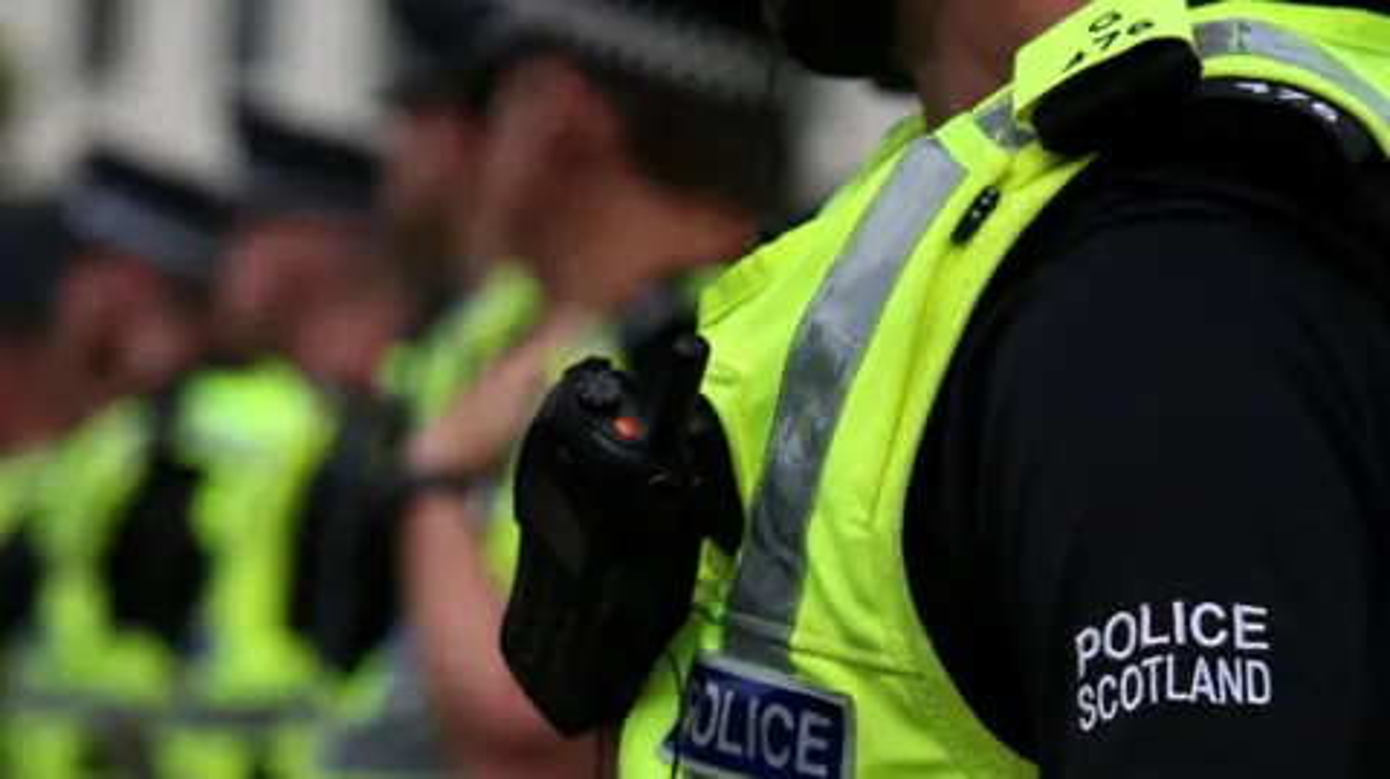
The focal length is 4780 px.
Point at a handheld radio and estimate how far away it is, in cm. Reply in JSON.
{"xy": [603, 537], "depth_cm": 232.5}
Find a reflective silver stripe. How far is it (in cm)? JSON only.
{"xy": [823, 395], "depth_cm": 226.6}
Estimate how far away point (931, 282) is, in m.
2.245
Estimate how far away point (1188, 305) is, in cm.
213.1
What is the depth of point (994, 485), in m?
2.165
